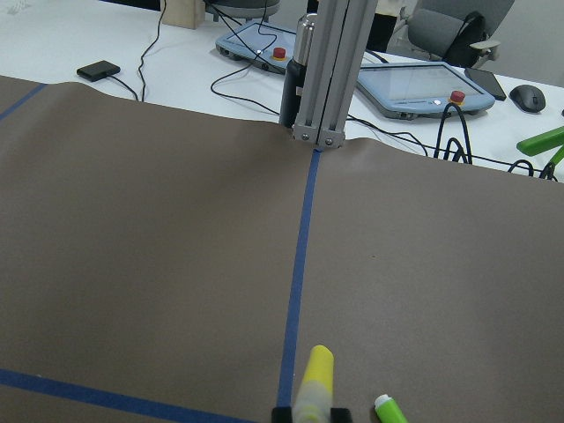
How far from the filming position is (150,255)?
38.0 centimetres

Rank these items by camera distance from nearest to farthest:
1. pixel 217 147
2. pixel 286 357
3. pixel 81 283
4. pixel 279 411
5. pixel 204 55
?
1. pixel 279 411
2. pixel 286 357
3. pixel 81 283
4. pixel 217 147
5. pixel 204 55

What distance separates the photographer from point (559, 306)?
15.77 inches

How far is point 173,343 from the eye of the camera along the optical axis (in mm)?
319

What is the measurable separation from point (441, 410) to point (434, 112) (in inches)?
27.64

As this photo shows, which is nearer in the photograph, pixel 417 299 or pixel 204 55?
pixel 417 299

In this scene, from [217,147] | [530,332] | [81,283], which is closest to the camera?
[81,283]

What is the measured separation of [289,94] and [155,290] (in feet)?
1.123

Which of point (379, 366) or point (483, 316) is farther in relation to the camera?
point (483, 316)

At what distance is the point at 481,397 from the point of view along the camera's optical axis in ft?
1.048

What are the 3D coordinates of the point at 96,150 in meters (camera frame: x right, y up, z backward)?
(-0.221, 0.075, -0.486)

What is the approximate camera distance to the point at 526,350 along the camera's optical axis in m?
0.357

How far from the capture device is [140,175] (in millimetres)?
463

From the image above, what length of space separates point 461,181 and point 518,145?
29.2 cm

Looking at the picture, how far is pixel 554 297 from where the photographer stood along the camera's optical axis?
0.409 meters

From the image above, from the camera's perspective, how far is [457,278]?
16.16 inches

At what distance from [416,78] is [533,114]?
0.302 metres

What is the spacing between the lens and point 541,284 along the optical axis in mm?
420

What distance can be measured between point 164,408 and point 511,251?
386mm

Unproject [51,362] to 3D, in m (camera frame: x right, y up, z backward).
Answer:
(-0.167, -0.108, -0.295)

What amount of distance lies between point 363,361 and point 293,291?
85 mm

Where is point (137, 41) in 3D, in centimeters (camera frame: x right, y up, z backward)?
(-35.8, 42.3, -100.8)
